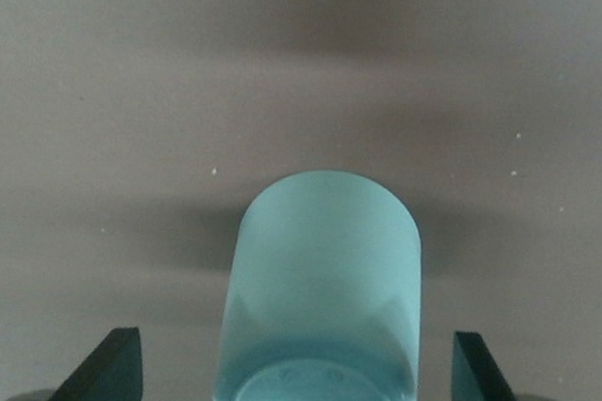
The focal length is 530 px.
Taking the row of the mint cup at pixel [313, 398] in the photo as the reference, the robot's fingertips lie above it.
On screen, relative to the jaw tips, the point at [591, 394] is lower.
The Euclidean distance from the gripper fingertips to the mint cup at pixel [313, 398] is 3cm.
